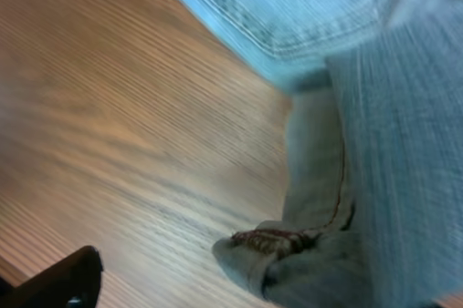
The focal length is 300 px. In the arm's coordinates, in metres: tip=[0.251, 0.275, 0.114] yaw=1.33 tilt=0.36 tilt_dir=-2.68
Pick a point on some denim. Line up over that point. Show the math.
Denim: at (287, 28)
Spot straight below the gripper: (254, 177)
Offset right in the picture ≈ 0.019 m
Offset up in the picture ≈ 0.098 m
Picture right, in the arm's axes = (cos(yaw), sin(yaw)) = (cos(1.33), sin(1.33)) = (0.238, 0.971)
Picture up, in the arm's axes = (-sin(yaw), cos(yaw)) = (-0.971, 0.238)
Move = offset right × picture right + offset up × picture up = 0.019 × (0.238, 0.971) + 0.098 × (-0.971, 0.238) = (-0.091, 0.042) m
Goal = tip + move = (0.251, 0.275) + (-0.091, 0.042) = (0.160, 0.317) m
Length of the move = √((-0.091)² + 0.042²) = 0.100 m
Lined up before the move (within 0.02 m)? 0.100 ≥ 0.02, so no
